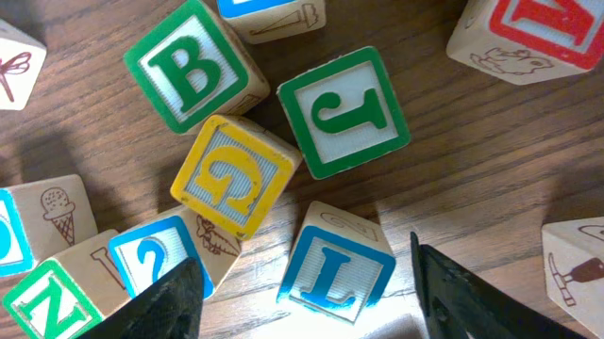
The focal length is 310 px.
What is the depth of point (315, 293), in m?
0.095
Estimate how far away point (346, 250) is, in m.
0.092
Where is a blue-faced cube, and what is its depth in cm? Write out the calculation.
Position in the image: (343, 262)
Edges: (292, 249), (386, 283)
Size in pixels = √((386 - 292)² + (283 - 249)²) = 100 px
True size ≈ 3.0 cm
Depth = focal length × true size / size in pixels = 310 × 3.0 / 100 = 9.3 cm
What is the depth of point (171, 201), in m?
0.129
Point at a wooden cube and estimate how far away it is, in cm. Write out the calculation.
Position in the image: (338, 99)
Edges: (294, 134), (393, 93)
Size in pixels = √((393 - 294)² + (134 - 93)²) = 107 px
True size ≈ 3.0 cm
Depth = focal length × true size / size in pixels = 310 × 3.0 / 107 = 8.7 cm
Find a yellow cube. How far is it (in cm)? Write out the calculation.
Position in the image: (242, 163)
Edges: (193, 147), (275, 198)
Size in pixels = √((275 - 193)² + (198 - 147)²) = 97 px
True size ≈ 3.0 cm
Depth = focal length × true size / size in pixels = 310 × 3.0 / 97 = 9.6 cm
